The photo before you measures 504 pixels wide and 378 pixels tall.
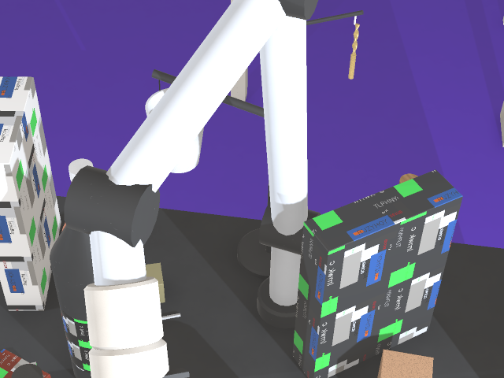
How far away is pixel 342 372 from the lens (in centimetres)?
124.6

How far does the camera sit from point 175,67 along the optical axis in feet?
10.706

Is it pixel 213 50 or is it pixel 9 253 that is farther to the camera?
pixel 9 253

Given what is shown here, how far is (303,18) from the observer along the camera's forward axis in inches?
32.70

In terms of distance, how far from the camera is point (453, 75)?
325.9cm

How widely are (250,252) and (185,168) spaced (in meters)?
0.201

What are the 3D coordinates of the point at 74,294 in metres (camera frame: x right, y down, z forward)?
(-0.215, 0.128, 1.076)

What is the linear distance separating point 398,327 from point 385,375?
4.51 inches

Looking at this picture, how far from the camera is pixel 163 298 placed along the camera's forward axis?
1321 millimetres

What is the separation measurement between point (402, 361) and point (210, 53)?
54.8cm

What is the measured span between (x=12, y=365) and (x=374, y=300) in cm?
46.2

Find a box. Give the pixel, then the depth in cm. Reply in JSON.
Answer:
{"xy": [25, 198], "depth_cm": 119.3}

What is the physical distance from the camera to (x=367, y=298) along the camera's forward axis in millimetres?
1151

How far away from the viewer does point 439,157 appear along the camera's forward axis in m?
2.933

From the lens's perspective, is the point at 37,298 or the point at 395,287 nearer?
the point at 395,287

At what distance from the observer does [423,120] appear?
10.076ft

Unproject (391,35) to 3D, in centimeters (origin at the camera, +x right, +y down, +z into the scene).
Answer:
(53.9, -59.1, 343.3)

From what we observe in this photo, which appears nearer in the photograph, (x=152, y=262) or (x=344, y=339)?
(x=344, y=339)
